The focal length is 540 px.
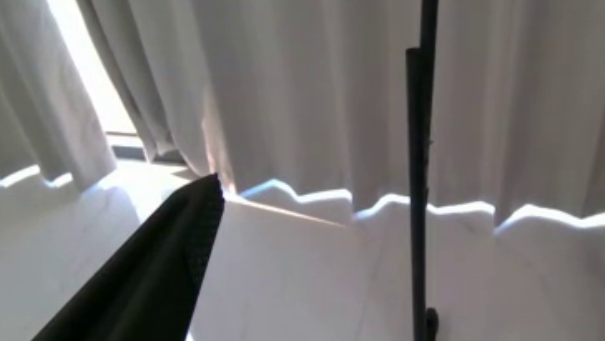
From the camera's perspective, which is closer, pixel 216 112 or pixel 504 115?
pixel 504 115

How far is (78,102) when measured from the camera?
1.771 meters

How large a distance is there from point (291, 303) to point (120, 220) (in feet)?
2.135

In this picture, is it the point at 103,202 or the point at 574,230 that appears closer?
the point at 574,230

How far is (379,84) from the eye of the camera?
1437 mm

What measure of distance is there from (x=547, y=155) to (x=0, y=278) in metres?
1.522

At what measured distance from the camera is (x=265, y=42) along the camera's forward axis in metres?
1.456

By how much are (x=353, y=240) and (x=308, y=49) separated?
20.95 inches

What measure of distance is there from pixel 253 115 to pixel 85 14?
522 mm

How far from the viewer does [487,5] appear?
1229 mm

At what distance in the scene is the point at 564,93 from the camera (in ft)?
4.195

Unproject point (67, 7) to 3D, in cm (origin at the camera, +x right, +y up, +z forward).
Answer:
(-63.4, 44.4, 161.7)

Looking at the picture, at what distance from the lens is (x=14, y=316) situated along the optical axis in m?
1.443

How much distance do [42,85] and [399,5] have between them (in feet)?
3.490

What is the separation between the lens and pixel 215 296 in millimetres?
1397

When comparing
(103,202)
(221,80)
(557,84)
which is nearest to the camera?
(557,84)

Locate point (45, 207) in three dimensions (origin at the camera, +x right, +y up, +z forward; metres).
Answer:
(-0.790, -0.119, 1.811)

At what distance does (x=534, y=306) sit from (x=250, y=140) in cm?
92.9

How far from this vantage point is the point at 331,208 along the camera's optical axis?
5.343 feet

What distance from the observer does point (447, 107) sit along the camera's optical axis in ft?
4.607

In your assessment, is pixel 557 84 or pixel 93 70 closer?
pixel 557 84

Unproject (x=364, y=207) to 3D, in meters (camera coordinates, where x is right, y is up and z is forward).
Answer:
(0.190, -0.111, 1.598)

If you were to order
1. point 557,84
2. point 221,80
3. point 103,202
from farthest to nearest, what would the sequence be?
point 103,202
point 221,80
point 557,84
